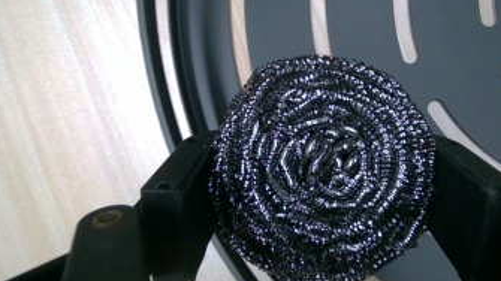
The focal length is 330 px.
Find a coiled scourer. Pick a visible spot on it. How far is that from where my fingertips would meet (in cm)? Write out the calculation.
Where the fingertips would meet: at (310, 147), depth ≈ 11.2 cm
Coiled scourer: at (322, 181), depth ≈ 7.9 cm
Forward = object depth − fingertip depth = 7.9 − 11.2 = -3.3 cm
Right of the fingertips ≈ 0.0 cm
Down from the fingertips ≈ 0.6 cm
Distance = √(forward² + right² + down²) = √((-3.3)² + 0.0² + 0.6²) = 3.4 cm
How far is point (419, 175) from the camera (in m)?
0.08
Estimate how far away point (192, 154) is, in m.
0.08
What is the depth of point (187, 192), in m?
0.07
